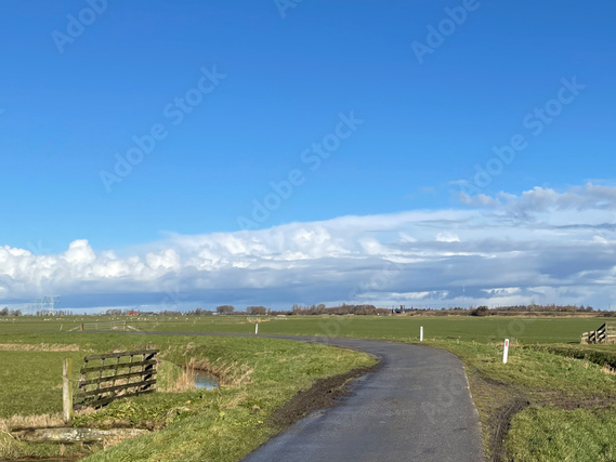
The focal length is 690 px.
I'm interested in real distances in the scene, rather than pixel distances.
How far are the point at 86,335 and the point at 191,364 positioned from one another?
108ft

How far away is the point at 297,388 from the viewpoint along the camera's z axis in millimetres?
25772

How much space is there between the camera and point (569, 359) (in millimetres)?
38895

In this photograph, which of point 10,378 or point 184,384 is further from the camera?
point 10,378

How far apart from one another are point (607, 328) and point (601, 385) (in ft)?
120

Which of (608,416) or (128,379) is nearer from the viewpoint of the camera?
(608,416)

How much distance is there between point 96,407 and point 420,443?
49.2 ft

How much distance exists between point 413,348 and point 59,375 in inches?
869

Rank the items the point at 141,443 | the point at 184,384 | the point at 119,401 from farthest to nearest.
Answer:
1. the point at 184,384
2. the point at 119,401
3. the point at 141,443

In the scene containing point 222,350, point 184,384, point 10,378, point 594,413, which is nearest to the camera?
point 594,413

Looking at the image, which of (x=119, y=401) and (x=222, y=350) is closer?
(x=119, y=401)

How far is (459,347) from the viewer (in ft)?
153

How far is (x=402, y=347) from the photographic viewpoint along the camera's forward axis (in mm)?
48989

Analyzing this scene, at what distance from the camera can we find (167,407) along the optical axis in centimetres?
2245

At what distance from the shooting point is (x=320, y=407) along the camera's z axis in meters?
21.1

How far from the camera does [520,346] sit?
172ft

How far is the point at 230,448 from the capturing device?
15270 mm

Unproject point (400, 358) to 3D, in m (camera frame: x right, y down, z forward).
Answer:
(5.26, 7.29, 38.83)

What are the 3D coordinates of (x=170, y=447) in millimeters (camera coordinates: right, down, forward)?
(-2856, 4612, 15254)

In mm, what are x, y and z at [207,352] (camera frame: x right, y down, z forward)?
(-7427, 9231, 53858)

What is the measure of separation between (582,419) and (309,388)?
35.8ft

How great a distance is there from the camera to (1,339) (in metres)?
77.2

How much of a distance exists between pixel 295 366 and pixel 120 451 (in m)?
20.8
